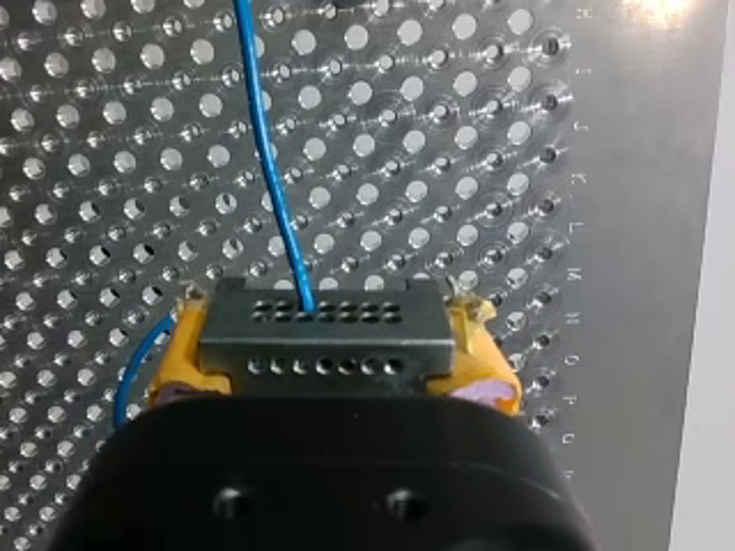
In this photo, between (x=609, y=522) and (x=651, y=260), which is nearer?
(x=651, y=260)

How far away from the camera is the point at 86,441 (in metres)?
0.334

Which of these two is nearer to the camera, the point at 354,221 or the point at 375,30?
the point at 375,30

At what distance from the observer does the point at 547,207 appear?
0.926 feet

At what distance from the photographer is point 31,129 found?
27.8 centimetres

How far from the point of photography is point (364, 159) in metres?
0.278

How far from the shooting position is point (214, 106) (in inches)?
10.74

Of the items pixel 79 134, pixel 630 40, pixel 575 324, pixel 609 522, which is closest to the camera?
pixel 630 40

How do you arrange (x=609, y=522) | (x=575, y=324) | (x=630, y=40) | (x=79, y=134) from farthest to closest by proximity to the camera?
(x=609, y=522)
(x=575, y=324)
(x=79, y=134)
(x=630, y=40)

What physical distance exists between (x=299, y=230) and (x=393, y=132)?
5.7cm

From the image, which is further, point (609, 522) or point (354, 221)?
point (609, 522)

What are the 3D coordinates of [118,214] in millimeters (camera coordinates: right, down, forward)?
(-107, -26, 290)

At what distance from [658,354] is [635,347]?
0.010 meters

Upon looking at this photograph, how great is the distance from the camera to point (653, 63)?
26.0cm

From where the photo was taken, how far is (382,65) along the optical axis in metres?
0.265

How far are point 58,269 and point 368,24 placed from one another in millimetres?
171

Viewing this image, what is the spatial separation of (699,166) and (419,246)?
11.0 cm

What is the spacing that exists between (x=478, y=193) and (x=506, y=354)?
2.93 inches

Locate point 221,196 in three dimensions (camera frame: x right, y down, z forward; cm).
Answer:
(-6.1, -3.3, 28.6)

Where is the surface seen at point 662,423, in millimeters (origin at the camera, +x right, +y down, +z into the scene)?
(131, 66, 315)

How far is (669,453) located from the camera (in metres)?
0.321

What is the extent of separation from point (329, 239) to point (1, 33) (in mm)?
154

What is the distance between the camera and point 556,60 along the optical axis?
261mm
